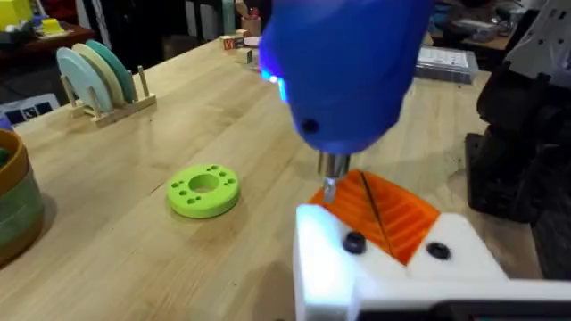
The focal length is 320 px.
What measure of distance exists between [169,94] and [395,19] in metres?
0.65

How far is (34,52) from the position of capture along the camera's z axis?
1294 millimetres

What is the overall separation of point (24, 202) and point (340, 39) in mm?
372

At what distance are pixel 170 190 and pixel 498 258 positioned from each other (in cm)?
38.2

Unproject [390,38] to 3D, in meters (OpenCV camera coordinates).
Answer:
(0.028, -0.032, 0.084)

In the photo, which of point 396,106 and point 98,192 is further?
point 98,192

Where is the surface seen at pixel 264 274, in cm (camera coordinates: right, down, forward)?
(-1.9, 11.1, 32.7)

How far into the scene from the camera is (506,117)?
1.206 feet

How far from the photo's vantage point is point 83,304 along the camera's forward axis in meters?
0.29

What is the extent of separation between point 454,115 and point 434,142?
0.423 ft

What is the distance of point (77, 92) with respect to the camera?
0.55 metres

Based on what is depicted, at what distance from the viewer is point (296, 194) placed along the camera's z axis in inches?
16.77

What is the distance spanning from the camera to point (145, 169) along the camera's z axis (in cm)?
45.9

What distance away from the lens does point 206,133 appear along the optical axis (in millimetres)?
544

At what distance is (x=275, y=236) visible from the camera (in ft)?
1.21

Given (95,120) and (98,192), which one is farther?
(95,120)

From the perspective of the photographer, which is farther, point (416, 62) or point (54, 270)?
point (54, 270)
